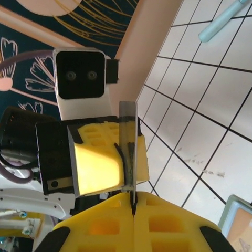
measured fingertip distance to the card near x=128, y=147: 1.1in
